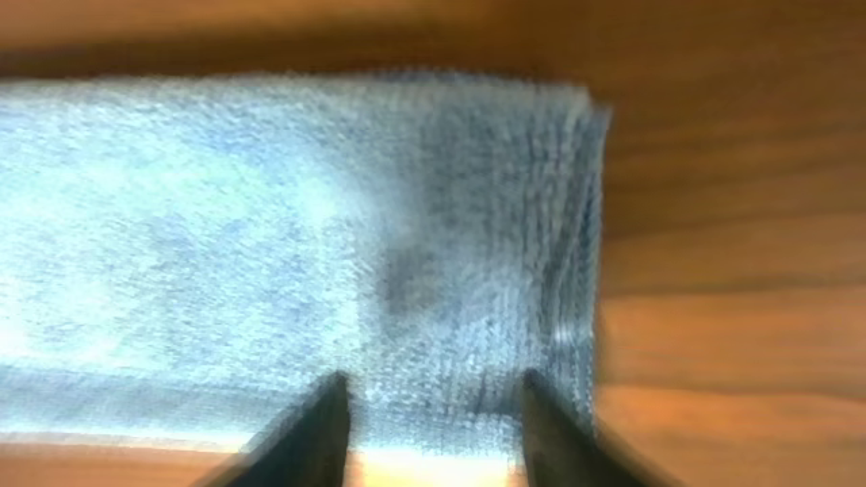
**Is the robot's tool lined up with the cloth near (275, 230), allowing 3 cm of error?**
Nope.

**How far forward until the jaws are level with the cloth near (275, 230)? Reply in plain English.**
3 cm along the approach axis.

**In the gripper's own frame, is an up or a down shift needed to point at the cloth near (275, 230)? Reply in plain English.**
Move up.

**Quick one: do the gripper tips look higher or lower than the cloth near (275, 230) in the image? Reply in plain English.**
The gripper tips are lower in the image.

